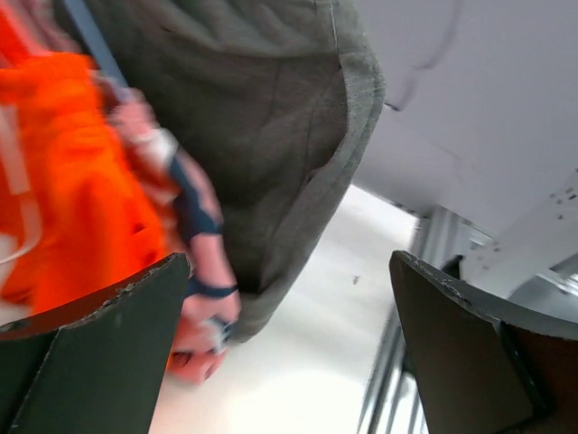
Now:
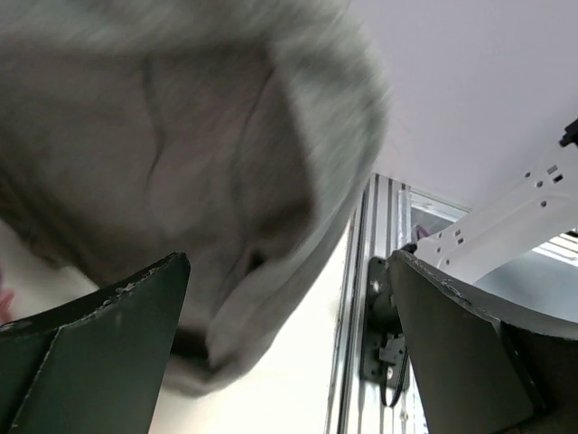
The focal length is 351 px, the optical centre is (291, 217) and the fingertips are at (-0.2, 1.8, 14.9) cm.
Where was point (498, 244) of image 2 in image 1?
[528, 252]
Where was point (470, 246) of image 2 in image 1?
[505, 254]
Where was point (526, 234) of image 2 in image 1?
[550, 243]
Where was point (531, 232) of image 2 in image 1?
[554, 242]
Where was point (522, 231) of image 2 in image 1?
[546, 241]
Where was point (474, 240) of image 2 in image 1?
[508, 248]
